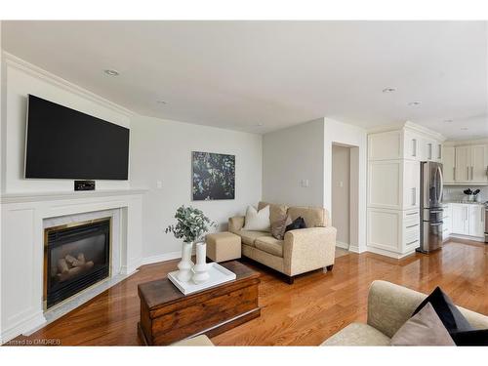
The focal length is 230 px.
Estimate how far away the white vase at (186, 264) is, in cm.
201.6
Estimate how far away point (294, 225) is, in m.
3.361
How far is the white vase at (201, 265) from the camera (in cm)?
196.0
